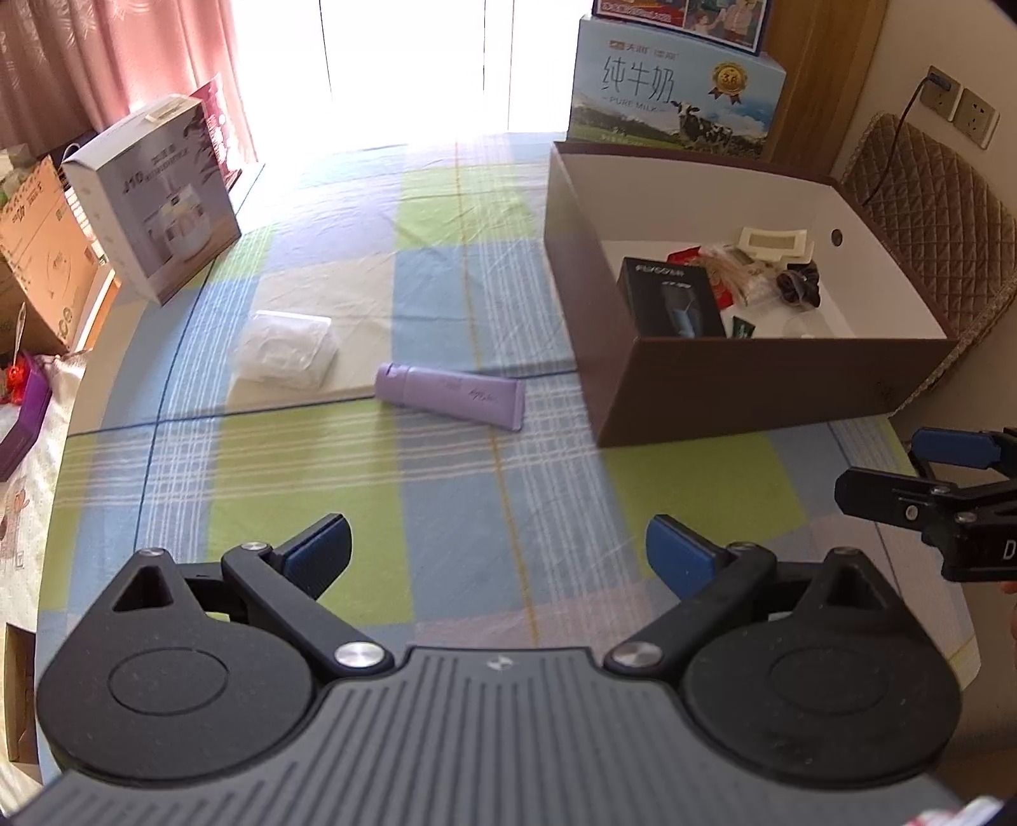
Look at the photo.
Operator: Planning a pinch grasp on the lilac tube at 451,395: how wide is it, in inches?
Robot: Side to side, the width of the lilac tube at 451,395 is about 1.3 inches.
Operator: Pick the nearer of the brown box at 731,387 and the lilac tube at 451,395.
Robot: Of the brown box at 731,387 and the lilac tube at 451,395, the shallower in depth is the brown box.
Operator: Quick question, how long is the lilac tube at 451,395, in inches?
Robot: End to end, the lilac tube at 451,395 spans about 4.5 inches.
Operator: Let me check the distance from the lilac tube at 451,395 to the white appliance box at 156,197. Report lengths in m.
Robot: The actual distance between the lilac tube at 451,395 and the white appliance box at 156,197 is close to 0.363 meters.
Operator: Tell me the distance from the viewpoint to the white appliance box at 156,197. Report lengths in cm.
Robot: Measured from the camera, the white appliance box at 156,197 is 34.4 centimeters away.
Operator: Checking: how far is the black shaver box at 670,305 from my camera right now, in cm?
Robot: The black shaver box at 670,305 appears at a camera distance of 36.3 centimeters.
